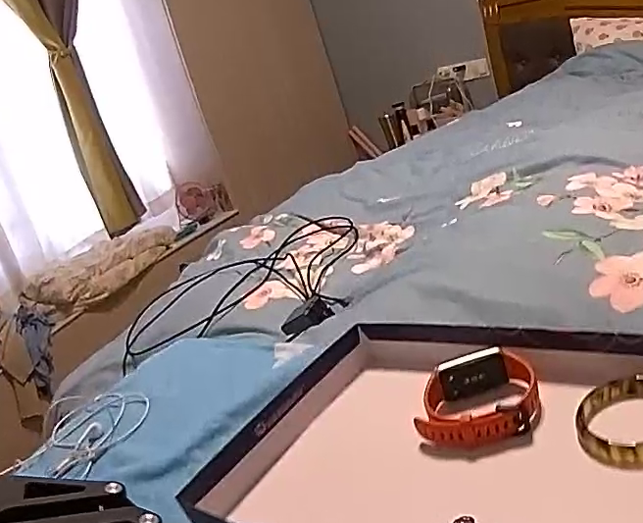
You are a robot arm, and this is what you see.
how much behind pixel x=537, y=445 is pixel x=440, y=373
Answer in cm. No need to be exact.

6

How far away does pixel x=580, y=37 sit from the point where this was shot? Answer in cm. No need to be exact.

196

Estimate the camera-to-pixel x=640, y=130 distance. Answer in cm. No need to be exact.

99

